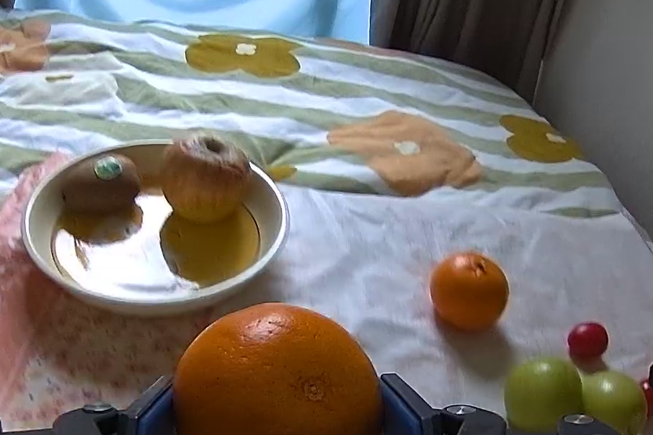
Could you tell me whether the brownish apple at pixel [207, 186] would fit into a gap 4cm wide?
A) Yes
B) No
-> B
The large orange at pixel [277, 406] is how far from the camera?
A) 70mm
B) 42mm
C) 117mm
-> C
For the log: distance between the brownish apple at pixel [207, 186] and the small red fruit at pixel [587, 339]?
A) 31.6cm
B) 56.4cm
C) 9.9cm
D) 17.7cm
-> A
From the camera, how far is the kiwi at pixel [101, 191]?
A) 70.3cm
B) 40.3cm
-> B
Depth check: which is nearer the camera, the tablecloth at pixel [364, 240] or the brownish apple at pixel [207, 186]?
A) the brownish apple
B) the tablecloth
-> A
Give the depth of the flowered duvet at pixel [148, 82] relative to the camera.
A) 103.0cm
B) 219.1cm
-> A
